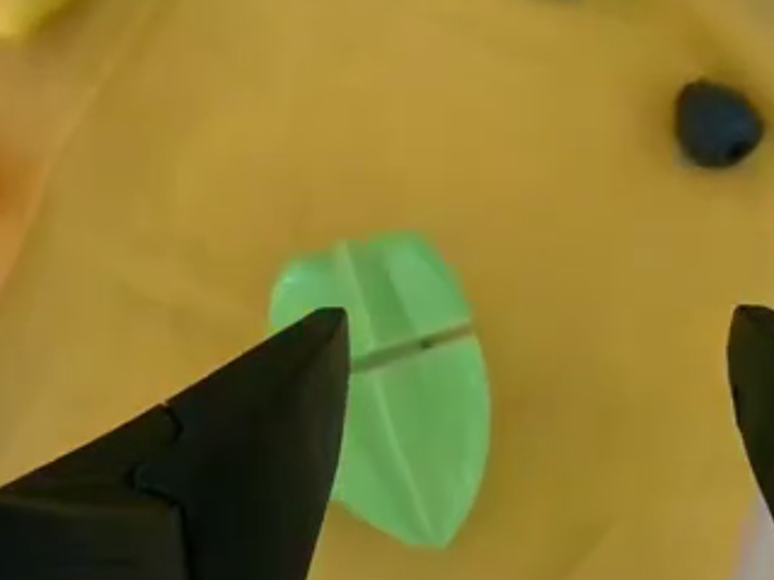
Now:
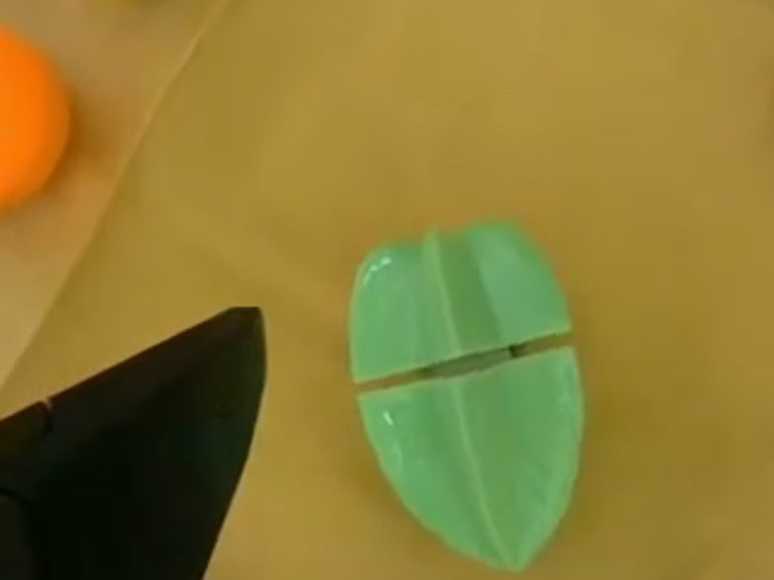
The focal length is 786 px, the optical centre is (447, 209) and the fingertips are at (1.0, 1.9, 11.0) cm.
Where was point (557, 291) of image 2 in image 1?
[458, 289]
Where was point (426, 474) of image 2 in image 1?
[353, 462]
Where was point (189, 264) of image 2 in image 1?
[107, 294]
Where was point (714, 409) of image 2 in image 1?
[603, 384]
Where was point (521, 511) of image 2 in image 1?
[442, 491]
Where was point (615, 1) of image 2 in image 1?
[489, 29]
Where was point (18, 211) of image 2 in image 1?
out of view
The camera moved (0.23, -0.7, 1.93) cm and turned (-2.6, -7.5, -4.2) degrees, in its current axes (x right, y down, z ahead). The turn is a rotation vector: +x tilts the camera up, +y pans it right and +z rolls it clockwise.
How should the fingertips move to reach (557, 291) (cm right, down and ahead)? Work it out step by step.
In image 1: (458, 289)
Lens distortion: small
With the camera's turn undone = (458, 289) rotated by (2.6, 7.5, 4.2) degrees = (557, 258)
Parallax in y = 258 - 291 = -33 px
Pixels from centre = 258 - 209 = 49 px
Depth = (focal length · move down - pixels from centre · move ahead) / parallax = (786 · (-0.7) - 49 · 1.93) / (-33) = (-550.2 - 94.57) / (-33) = -644.77 / (-33) = 19.5 cm
Right of the camera = (x - centre x) · depth / focal length = (557 - 447) · 19.5 / 786 = 2.7 cm
Down from the camera = (y - centre y) · depth / focal length = (291 - 209) · 19.5 / 786 = 2.0 cm
Offset = (right, down, depth) - fingertips = (2.7, 2.0, 19.5) - (1.0, 1.9, 11.0) = (1.7, 0.1, 8.5) cm
Would the fingertips close on that exact spot? no
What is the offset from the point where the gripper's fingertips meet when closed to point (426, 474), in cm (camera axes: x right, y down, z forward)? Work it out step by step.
In image 1: (353, 462)
Lens distortion: small
With the camera's turn undone = (353, 462) rotated by (2.6, 7.5, 4.2) degrees = (440, 418)
Parallax in y = 418 - 474 = -56 px
Pixels from centre = 418 - 209 = 209 px
Depth = (focal length · move down - pixels from centre · move ahead) / parallax = (786 · (-0.7) - 209 · 1.93) / (-56) = (-550.2 - 403.37) / (-56) = -953.57 / (-56) = 17.0 cm
Right of the camera = (x - centre x) · depth / focal length = (426 - 447) · 17.0 / 786 = -0.5 cm
Down from the camera = (y - centre y) · depth / focal length = (474 - 209) · 17.0 / 786 = 5.7 cm
Offset = (right, down, depth) - fingertips = (-0.5, 5.7, 17.0) - (1.0, 1.9, 11.0) = (-1.5, 3.8, 6.0) cm
Would the fingertips close on that exact spot? no
